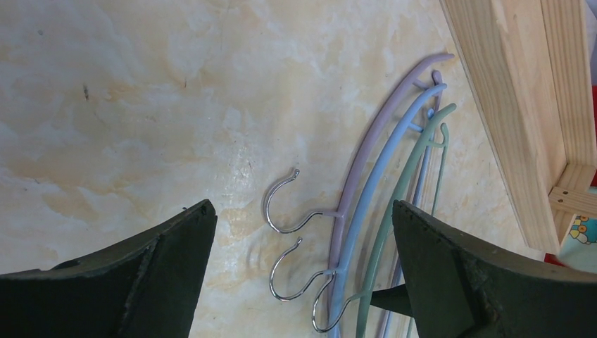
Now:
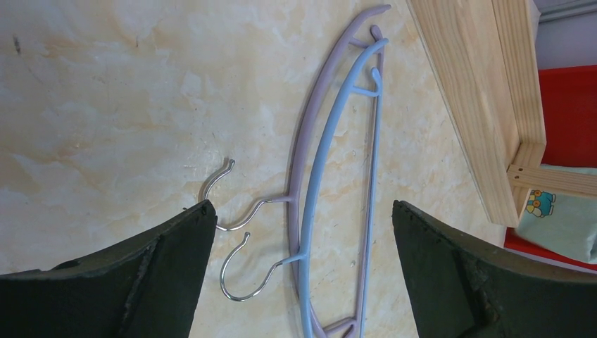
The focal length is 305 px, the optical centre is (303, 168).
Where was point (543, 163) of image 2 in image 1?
[592, 186]
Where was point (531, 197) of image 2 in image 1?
[576, 221]
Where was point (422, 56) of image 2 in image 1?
[461, 78]
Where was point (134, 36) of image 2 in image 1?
[183, 77]
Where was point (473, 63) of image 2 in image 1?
[516, 88]
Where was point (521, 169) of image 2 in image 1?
[566, 192]
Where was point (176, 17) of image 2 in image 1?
[221, 57]
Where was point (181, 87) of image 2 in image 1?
[223, 122]
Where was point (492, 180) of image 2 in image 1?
[531, 205]
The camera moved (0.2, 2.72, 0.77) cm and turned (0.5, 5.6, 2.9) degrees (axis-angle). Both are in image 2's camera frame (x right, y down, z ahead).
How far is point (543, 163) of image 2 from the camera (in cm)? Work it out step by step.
Same point in image 1: (592, 186)
Lens distortion: small
Without the rotation = (592, 186) rotated by (-0.5, -5.6, -2.9) degrees = (541, 174)
Parallax in y = 174 - 163 = 11 px
Pixels from centre = 174 - 168 = 6 px
Depth = (focal length × move down - pixels from centre × move ahead) / parallax = (305 × 2.72 - 6 × 0.77) / 11 = (829.6 - 4.62) / 11 = 824.98 / 11 = 75.0 cm
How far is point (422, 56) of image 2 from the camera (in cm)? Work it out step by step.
Same point in image 1: (461, 78)
Lens distortion: small
Without the rotation = (461, 78) rotated by (-0.5, -5.6, -2.9) degrees = (420, 78)
Parallax in y = 78 - 56 = 22 px
Pixels from centre = 78 - 168 = -90 px
Depth = (focal length × move down - pixels from centre × move ahead) / parallax = (305 × 2.72 - (-90) × 0.77) / 22 = (829.6 - (-69.3)) / 22 = 898.9 / 22 = 40.9 cm
